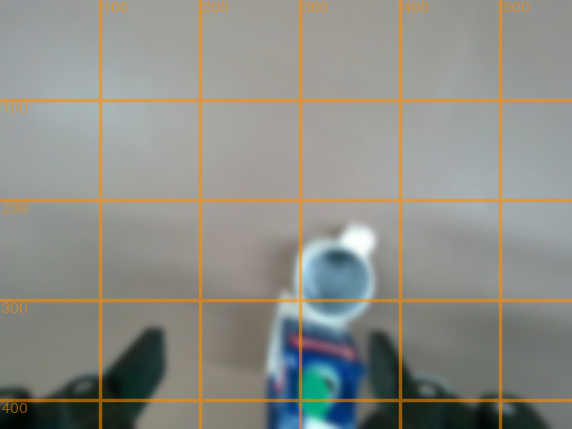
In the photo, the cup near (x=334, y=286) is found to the right of the gripper.
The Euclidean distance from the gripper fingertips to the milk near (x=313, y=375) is 13.3 cm.
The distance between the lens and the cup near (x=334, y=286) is 45.5 cm.
